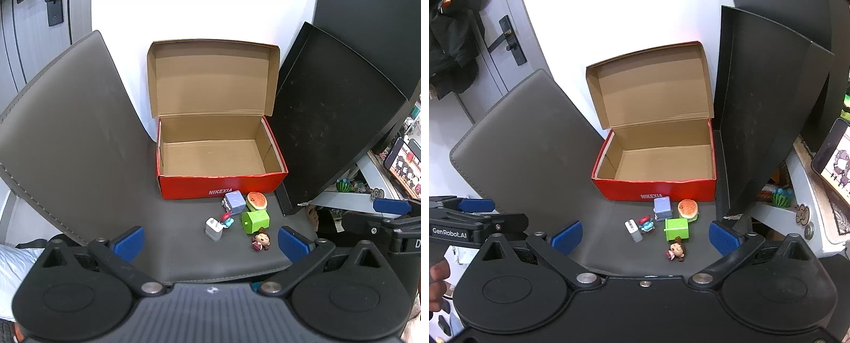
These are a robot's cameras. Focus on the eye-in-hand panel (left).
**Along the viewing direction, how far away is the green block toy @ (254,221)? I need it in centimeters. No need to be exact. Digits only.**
53

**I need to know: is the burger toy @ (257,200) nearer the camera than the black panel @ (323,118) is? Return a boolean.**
false

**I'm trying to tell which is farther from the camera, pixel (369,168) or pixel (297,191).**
pixel (297,191)

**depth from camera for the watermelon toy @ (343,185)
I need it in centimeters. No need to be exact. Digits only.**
48

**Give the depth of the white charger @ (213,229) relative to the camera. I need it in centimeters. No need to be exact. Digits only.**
52

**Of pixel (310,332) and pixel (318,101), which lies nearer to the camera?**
pixel (310,332)

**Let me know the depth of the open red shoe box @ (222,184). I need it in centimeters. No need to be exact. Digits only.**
58

